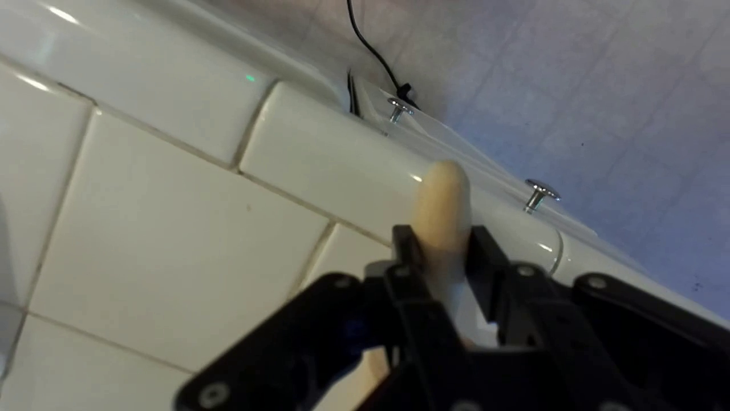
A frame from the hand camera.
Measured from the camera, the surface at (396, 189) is 191mm away.
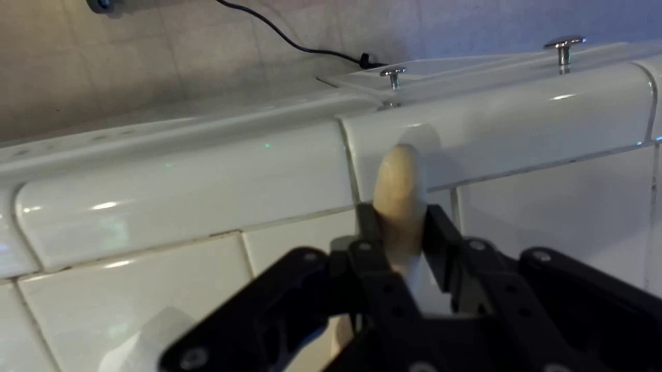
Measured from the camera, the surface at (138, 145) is 243mm away.
